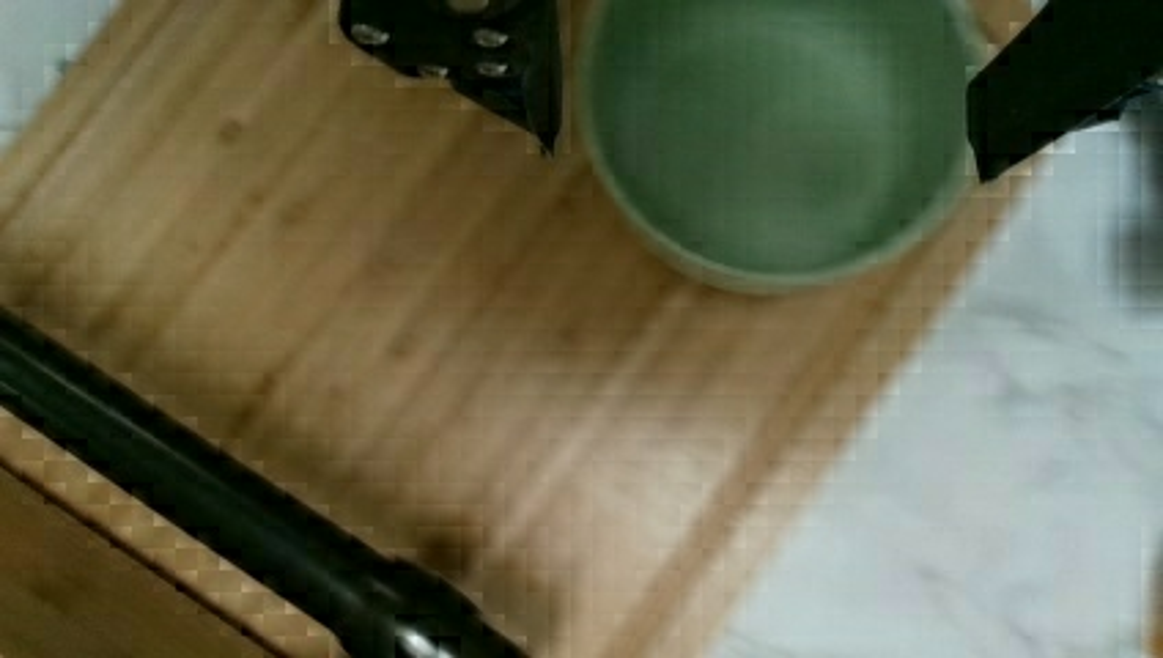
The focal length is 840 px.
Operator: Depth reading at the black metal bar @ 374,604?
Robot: 21.2 cm
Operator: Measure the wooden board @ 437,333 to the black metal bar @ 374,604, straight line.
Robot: 10.5 cm
